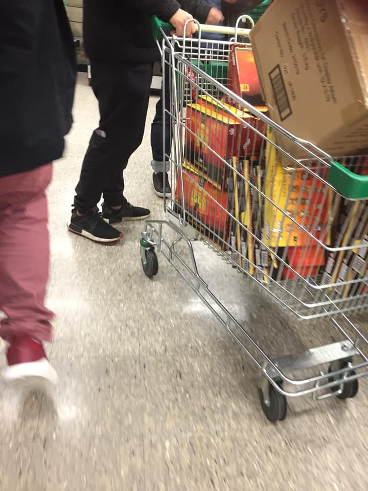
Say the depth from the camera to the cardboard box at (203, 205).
The camera is 1.86 metres from the cardboard box at (203, 205).
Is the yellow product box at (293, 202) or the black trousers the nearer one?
The yellow product box sits closer.
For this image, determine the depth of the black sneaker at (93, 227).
Looks like 2.41 metres.
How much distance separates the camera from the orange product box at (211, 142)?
I'd estimate 1.75 metres.
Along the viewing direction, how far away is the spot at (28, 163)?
It's roughly 1.33 metres from the lens.
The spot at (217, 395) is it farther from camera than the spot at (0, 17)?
Yes.
